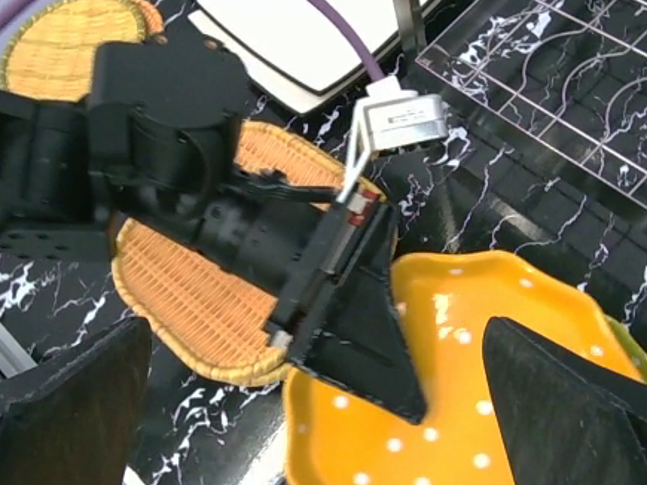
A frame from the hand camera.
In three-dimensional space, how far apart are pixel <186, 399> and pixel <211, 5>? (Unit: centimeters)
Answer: 41 cm
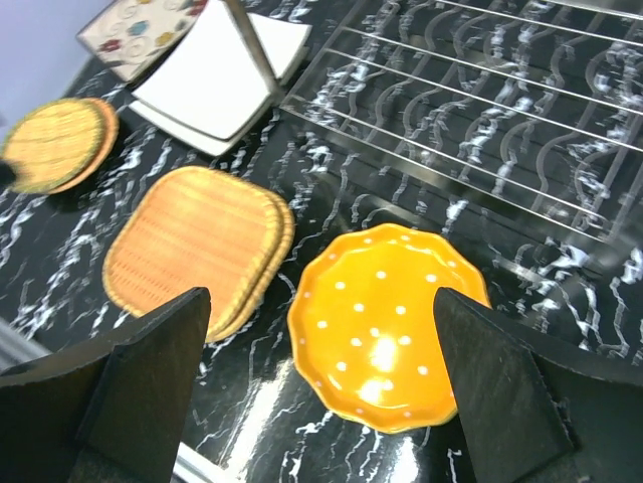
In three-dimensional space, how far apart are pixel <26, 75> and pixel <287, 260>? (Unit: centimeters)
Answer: 65 cm
